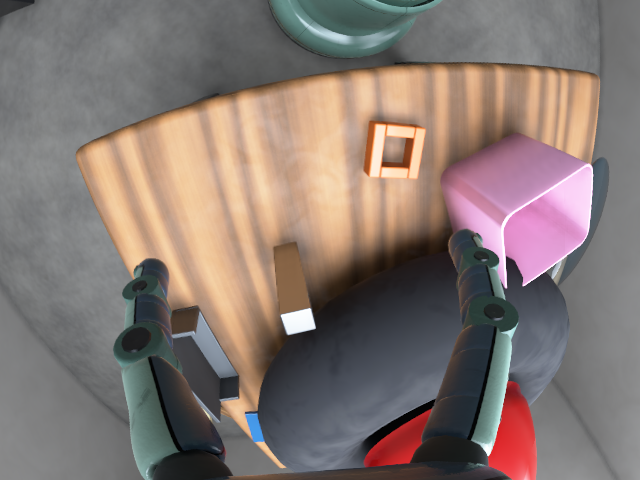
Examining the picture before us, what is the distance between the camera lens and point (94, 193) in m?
0.298

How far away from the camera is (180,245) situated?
1.165 ft

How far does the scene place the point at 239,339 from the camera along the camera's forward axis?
45.3cm

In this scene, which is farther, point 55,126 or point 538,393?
point 55,126

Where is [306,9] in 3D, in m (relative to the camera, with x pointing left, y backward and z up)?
(0.036, -0.680, 0.618)

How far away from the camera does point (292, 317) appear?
28.1 cm

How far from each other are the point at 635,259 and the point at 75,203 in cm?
283.2

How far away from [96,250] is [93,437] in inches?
58.53

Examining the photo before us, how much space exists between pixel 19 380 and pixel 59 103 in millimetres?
1498

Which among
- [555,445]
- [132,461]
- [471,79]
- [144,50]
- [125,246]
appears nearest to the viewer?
[471,79]

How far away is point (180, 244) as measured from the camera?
0.354m

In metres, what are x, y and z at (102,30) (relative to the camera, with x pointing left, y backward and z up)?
(0.750, -0.720, 0.723)

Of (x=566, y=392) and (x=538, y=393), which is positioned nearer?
(x=538, y=393)

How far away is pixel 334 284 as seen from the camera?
0.427 meters

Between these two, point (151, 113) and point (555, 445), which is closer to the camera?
point (151, 113)

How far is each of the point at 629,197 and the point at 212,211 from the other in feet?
6.611

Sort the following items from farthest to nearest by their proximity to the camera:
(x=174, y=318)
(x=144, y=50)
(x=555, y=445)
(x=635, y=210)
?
(x=555, y=445) → (x=635, y=210) → (x=144, y=50) → (x=174, y=318)

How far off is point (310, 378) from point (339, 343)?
0.054m

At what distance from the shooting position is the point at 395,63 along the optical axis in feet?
3.165

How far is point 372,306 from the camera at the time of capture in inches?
12.79

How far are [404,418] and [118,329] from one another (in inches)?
59.18

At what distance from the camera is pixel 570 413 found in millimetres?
1662

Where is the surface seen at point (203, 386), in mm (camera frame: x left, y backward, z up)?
(174, -411, -219)
